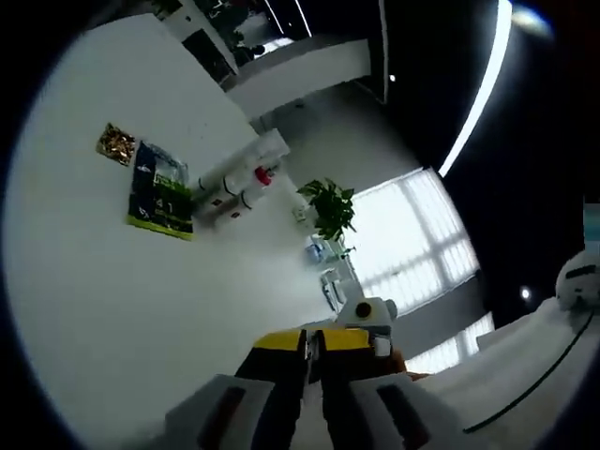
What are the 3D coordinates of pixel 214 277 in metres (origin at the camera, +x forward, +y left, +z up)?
(0.283, 0.149, -0.062)

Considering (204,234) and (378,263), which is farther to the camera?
(378,263)

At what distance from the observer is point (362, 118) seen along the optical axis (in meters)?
2.76

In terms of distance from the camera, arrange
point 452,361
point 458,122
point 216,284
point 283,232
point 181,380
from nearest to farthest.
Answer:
point 181,380, point 216,284, point 283,232, point 458,122, point 452,361

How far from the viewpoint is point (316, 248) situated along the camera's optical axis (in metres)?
1.04

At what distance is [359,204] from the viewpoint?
2604 millimetres

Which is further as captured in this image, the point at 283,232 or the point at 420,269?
the point at 420,269

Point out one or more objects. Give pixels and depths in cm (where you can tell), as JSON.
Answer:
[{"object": "small gold packet", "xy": [117, 143]}, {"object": "potted plant", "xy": [328, 206], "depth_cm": 111.9}, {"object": "red cap", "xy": [264, 175], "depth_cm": 32.1}, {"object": "white table", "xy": [112, 301]}]

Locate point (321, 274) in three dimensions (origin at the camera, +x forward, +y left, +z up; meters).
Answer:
(1.150, -0.072, -0.216)

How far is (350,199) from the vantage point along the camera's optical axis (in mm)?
1222

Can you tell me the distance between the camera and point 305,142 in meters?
2.87

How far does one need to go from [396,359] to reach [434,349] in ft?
9.04

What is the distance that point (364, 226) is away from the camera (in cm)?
253.6

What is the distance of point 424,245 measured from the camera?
230.0cm

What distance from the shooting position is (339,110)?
2.87 m

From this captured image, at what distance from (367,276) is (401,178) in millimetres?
1438

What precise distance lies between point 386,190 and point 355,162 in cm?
60.0

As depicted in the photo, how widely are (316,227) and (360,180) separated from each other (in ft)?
5.87
